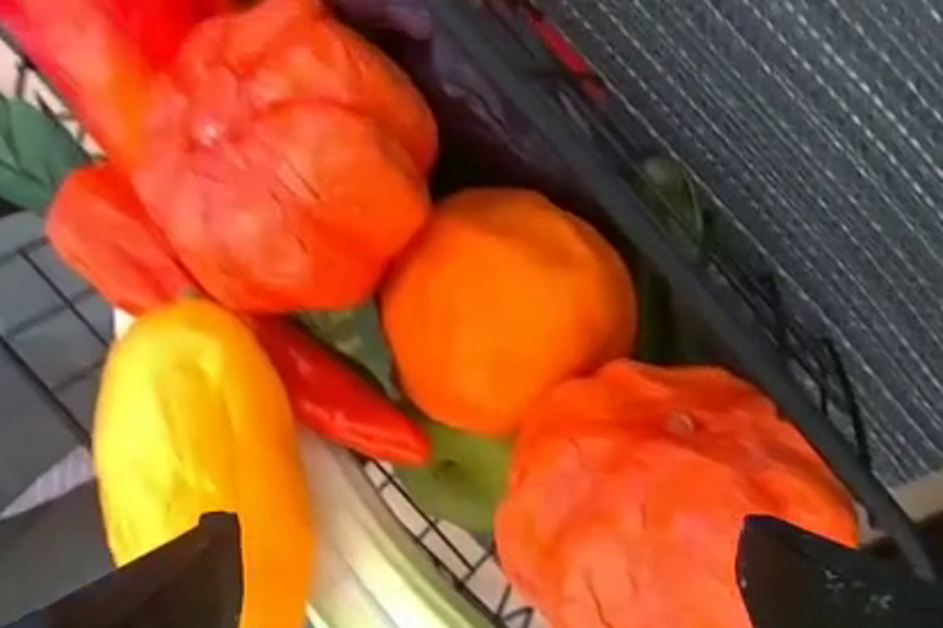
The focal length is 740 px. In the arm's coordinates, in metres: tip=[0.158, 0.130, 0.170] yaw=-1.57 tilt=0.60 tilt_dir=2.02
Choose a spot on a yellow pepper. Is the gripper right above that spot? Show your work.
Yellow pepper: pixel (197, 455)
Going straight down, the gripper lands at: (762, 200)
Offset right in the picture ≈ -0.094 m
Offset up in the picture ≈ -0.036 m
Picture right, in the arm's axes = (cos(yaw), sin(yaw)) = (cos(-1.57), sin(-1.57)) = (0.001, -1.000)
Picture up, in the arm's axes = (-sin(yaw), cos(yaw)) = (1.000, 0.001)
Move = offset right × picture right + offset up × picture up = -0.094 × (0.001, -1.000) + (-0.036) × (1.000, 0.001) = (-0.036, 0.094) m
Goal = tip + move = (0.158, 0.130) + (-0.036, 0.094) = (0.122, 0.224) m
Distance to move = √((-0.036)² + 0.094²) = 0.101 m
Lined up (within 0.02 m)? 0.101 ≥ 0.02, so no
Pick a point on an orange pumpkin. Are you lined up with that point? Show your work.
Orange pumpkin: pixel (293, 133)
Going straight down, the gripper lands at: (762, 200)
Offset right in the picture ≈ -0.092 m
Offset up in the picture ≈ 0.033 m
Picture right, in the arm's axes = (cos(yaw), sin(yaw)) = (cos(-1.57), sin(-1.57)) = (0.001, -1.000)
Picture up, in the arm's axes = (-sin(yaw), cos(yaw)) = (1.000, 0.001)
Move = offset right × picture right + offset up × picture up = -0.092 × (0.001, -1.000) + 0.033 × (1.000, 0.001) = (0.033, 0.092) m
Goal = tip + move = (0.158, 0.130) + (0.033, 0.092) = (0.191, 0.222) m
Distance to move = √(0.033² + 0.092²) = 0.098 m
Lined up (within 0.02 m)? 0.098 ≥ 0.02, so no
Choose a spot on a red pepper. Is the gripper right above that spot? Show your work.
Red pepper: pixel (343, 409)
Going straight down, the gripper lands at: (762, 200)
Offset right in the picture ≈ -0.086 m
Offset up in the picture ≈ -0.047 m
Picture right, in the arm's axes = (cos(yaw), sin(yaw)) = (cos(-1.57), sin(-1.57)) = (0.001, -1.000)
Picture up, in the arm's axes = (-sin(yaw), cos(yaw)) = (1.000, 0.001)
Move = offset right × picture right + offset up × picture up = -0.086 × (0.001, -1.000) + (-0.047) × (1.000, 0.001) = (-0.047, 0.086) m
Goal = tip + move = (0.158, 0.130) + (-0.047, 0.086) = (0.111, 0.216) m
Distance to move = √((-0.047)² + 0.086²) = 0.098 m
Lined up (within 0.02 m)? 0.098 ≥ 0.02, so no
